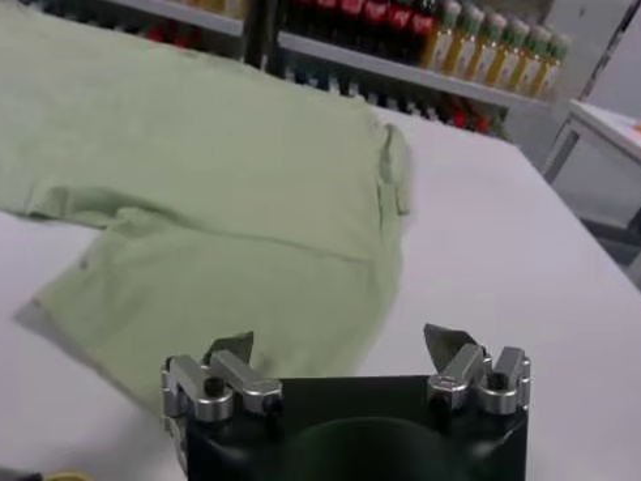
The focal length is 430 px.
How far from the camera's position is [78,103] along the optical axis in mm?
433

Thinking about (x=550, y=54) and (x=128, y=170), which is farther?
(x=550, y=54)

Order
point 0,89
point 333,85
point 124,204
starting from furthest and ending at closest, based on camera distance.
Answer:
1. point 333,85
2. point 0,89
3. point 124,204

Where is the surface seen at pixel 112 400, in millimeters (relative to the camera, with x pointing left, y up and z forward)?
(97, -75, 203)

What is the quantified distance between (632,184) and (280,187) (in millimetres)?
2447

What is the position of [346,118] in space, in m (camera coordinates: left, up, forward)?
(-0.035, 0.163, 0.581)

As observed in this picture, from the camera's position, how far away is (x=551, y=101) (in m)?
1.342

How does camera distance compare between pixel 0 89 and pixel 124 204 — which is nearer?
pixel 124 204

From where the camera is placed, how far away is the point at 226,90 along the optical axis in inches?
21.91

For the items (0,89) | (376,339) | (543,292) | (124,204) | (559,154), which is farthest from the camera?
(559,154)

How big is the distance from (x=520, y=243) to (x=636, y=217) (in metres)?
2.314

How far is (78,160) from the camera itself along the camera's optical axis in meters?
0.352

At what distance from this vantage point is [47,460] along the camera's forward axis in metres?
0.176

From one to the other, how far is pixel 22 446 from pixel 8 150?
0.833ft

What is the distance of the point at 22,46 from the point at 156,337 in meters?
0.465

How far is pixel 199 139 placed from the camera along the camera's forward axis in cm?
43.4

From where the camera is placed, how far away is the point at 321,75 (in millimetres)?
1503

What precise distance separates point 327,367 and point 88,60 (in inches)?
19.10

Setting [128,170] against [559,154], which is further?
[559,154]

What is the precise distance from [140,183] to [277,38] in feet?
3.436

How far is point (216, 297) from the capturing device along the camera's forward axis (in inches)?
10.74

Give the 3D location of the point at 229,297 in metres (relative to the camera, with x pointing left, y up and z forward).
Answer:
(0.058, -0.036, 0.275)

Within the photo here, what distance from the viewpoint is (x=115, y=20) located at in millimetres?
1460
